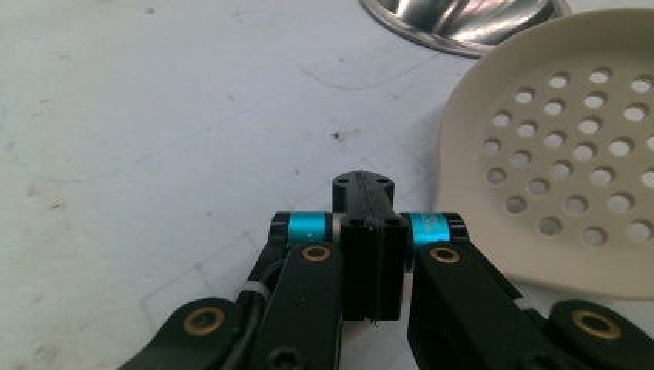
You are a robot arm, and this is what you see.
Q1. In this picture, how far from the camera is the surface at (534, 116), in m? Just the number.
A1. 0.13

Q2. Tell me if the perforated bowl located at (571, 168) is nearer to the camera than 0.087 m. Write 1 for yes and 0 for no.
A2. 0

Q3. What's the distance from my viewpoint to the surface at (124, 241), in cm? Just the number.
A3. 12

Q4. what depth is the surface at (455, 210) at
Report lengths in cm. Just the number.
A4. 13

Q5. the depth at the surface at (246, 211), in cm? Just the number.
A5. 13

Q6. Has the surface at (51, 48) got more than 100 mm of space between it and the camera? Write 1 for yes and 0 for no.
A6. 1

